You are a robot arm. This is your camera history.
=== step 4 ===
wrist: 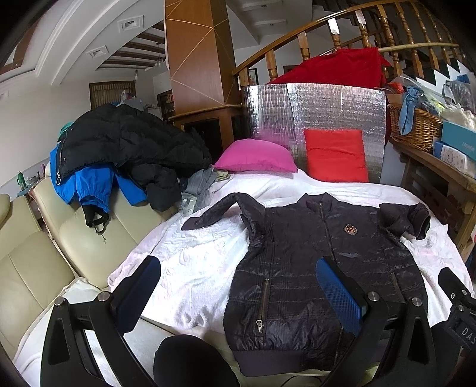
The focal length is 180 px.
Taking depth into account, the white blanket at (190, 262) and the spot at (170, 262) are 7.1 cm apart.
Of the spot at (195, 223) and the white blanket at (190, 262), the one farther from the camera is the spot at (195, 223).
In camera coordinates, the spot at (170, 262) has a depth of 53.8 cm.
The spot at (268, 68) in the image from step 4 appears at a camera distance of 104.0 cm.
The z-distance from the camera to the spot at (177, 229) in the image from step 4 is 70.9 cm.
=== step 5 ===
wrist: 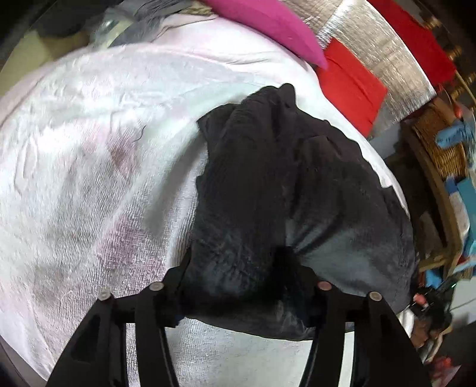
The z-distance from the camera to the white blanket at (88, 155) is 11.1 cm.
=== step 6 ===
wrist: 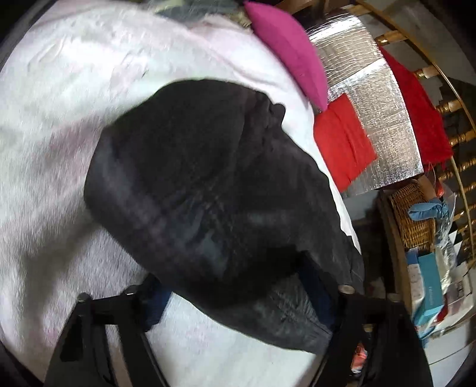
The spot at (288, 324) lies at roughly 10.4 cm from the camera.
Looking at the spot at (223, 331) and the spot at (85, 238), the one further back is the spot at (223, 331).
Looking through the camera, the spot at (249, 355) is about 12.8 cm away.
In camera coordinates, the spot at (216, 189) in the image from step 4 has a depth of 91.5 cm.
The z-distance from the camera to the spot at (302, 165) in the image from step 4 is 125.2 cm.
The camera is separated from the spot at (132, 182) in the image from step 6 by 7.2 cm.
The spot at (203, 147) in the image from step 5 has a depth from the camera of 16.4 cm.
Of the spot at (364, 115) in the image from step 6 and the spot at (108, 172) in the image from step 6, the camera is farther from the spot at (364, 115) in the image from step 6.
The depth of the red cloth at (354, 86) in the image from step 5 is 56.5 cm.
